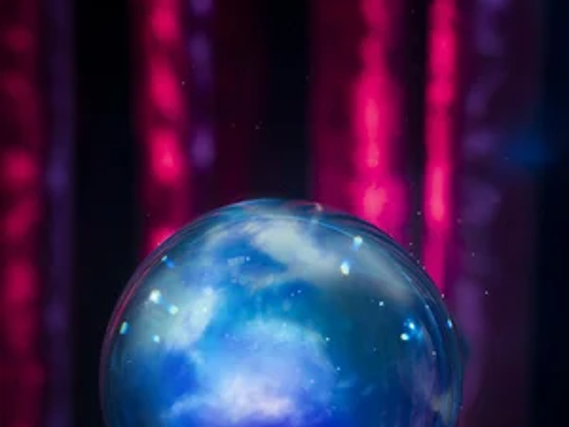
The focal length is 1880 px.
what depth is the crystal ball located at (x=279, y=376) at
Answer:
About 55.7 centimeters
